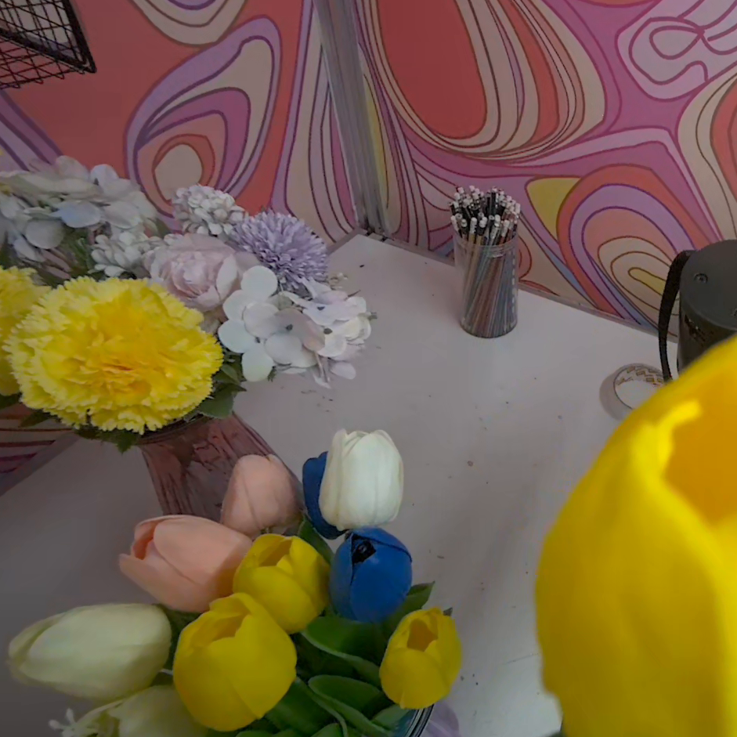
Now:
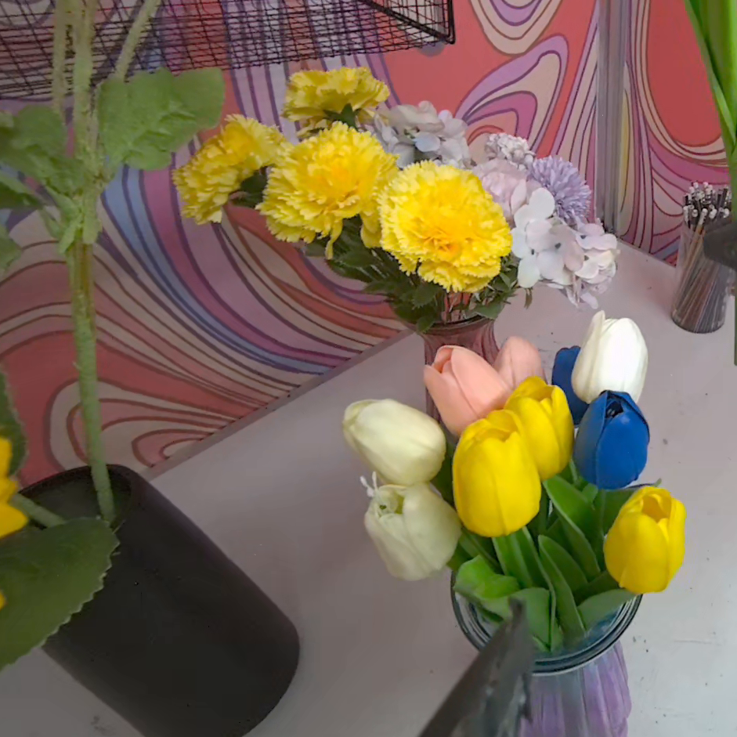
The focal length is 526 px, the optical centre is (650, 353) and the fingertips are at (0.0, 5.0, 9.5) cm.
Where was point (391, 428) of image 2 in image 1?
[82, 647]
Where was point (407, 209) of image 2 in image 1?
[55, 350]
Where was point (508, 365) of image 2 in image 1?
[243, 495]
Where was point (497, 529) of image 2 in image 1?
[245, 720]
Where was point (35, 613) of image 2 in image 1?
out of view
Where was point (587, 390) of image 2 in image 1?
[337, 517]
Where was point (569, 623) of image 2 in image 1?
[368, 731]
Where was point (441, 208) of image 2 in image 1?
[107, 342]
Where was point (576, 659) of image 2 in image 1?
out of view
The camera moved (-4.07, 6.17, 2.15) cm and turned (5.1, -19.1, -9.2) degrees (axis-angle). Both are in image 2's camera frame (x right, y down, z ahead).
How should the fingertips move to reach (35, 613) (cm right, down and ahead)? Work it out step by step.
In image 1: out of view, so can't triangulate
Depth ≈ 16.0 cm
Right of the camera ≈ -18.8 cm
Down from the camera ≈ 7.4 cm
From the fingertips = (right, down, depth) - fingertips = (-18.8, 7.4, 16.0) - (0.0, 5.0, 9.5) = (-18.8, 2.4, 6.5) cm
Would closing now pinch that exact spot? no
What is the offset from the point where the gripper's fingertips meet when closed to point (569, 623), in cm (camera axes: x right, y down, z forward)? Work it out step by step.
In image 1: (368, 731)
Lens distortion: small
Corrected for the turn = (368, 731) rotated by (-5.1, 19.1, 9.2) degrees = (501, 717)
Disparity in y = 717 - 623 = 94 px
Pixels from centre = 717 - 353 = 364 px
Depth = (focal length · move down - pixels from centre · move ahead) / disparity = (526 · 6.17 - 364 · 2.15) / 94 = (3245.42 - 782.6) / 94 = 2462.82 / 94 = 26.2 cm
Right of the camera ≈ -4.1 cm
Down from the camera ≈ 12.7 cm
From the fingertips = (right, down, depth) - fingertips = (-4.1, 12.7, 26.2) - (0.0, 5.0, 9.5) = (-4.1, 7.7, 16.7) cm
Would closing now pinch that exact spot? no
